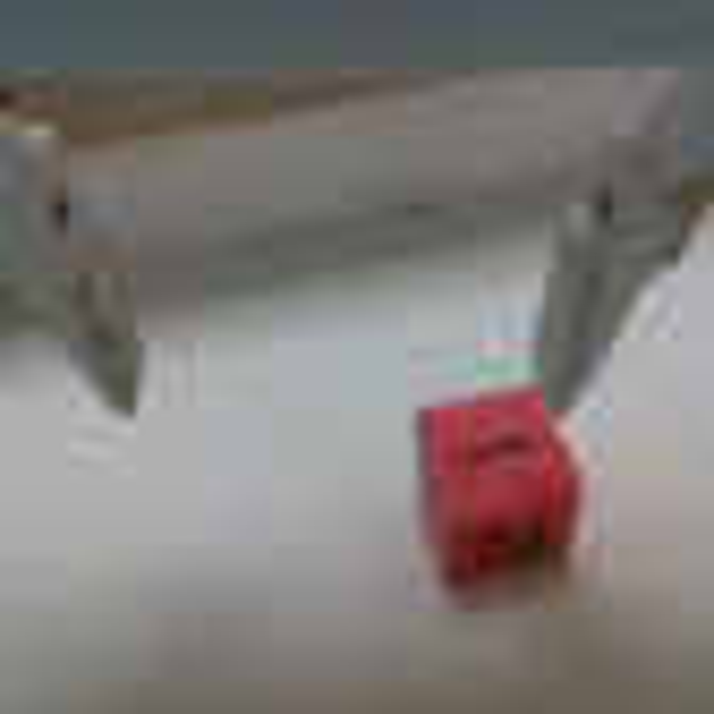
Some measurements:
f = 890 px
**Question:** Give a pixel on the pink block, and its distance along the optical axis in cm.
**Answer:** x=488, y=480, 22 cm

**Question:** In this picture, how far from the camera is the point at x=607, y=97? A rough figure will do.
**Answer:** Roughly 31 cm.

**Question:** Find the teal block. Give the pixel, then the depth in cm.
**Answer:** The camera can't see the teal block from here.

